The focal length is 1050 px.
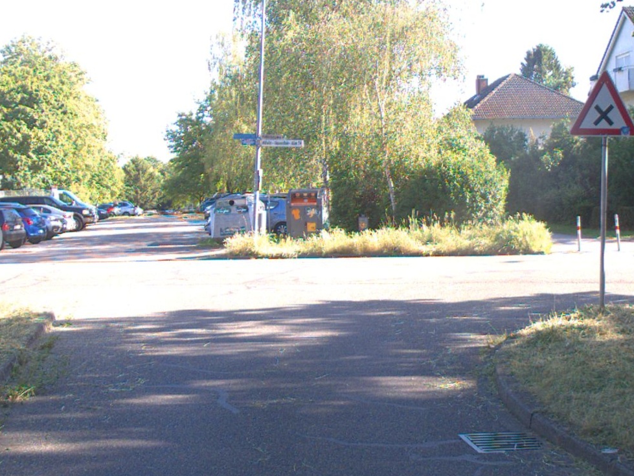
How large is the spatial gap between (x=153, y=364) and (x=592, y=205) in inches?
1285

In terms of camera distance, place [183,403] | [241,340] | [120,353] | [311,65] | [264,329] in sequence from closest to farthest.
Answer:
[183,403] < [120,353] < [241,340] < [264,329] < [311,65]

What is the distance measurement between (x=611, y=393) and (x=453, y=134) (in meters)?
30.4

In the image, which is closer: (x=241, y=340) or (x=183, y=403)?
(x=183, y=403)

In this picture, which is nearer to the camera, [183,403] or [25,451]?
[25,451]

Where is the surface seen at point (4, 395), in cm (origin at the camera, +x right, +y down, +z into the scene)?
(-244, 117, 833)

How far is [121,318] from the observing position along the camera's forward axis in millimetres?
14737

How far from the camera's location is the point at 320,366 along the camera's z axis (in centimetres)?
1002

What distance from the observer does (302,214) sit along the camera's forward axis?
34.4m

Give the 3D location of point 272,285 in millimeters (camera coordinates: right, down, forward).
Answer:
(-794, 827, 19195)

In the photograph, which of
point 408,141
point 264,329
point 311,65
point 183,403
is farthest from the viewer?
point 311,65

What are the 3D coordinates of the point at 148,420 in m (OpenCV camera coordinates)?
(-1.24, 1.28, 7.82)

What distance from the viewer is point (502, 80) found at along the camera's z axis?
73.5 metres

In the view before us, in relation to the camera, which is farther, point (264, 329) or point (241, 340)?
point (264, 329)

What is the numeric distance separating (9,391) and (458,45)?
122 ft

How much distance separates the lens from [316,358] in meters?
10.6

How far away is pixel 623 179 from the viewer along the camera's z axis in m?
37.1

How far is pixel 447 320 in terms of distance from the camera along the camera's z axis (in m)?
13.4

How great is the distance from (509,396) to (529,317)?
5323 mm

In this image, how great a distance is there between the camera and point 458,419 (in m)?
7.55

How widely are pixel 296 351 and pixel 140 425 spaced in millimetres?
3561

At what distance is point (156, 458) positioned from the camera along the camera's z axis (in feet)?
22.1

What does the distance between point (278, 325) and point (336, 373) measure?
11.9 feet
